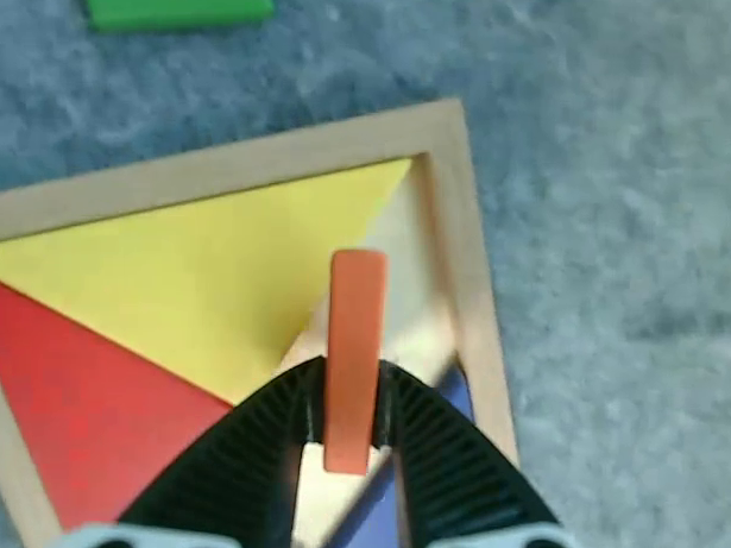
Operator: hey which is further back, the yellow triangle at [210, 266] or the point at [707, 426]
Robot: point at [707, 426]
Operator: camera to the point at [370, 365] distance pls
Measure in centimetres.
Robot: 10.3
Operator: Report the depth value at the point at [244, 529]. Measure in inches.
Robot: 3.1
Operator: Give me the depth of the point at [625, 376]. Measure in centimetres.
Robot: 14.7
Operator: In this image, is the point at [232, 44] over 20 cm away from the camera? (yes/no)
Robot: No.
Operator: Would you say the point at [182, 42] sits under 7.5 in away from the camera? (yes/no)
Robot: Yes.
